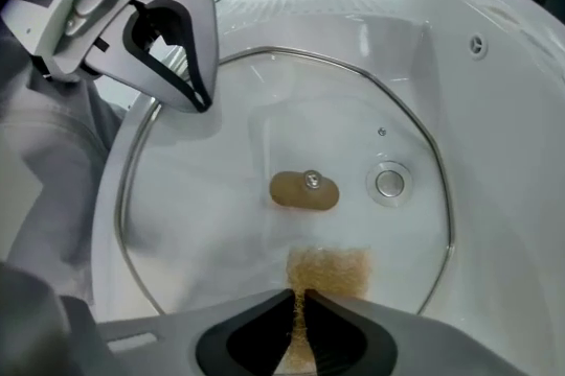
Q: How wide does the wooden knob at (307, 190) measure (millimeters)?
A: 36 mm
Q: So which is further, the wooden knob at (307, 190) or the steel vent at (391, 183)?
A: the steel vent
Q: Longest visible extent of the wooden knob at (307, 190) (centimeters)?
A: 7.0 cm
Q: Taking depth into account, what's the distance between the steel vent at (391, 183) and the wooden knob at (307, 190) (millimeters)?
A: 118 mm
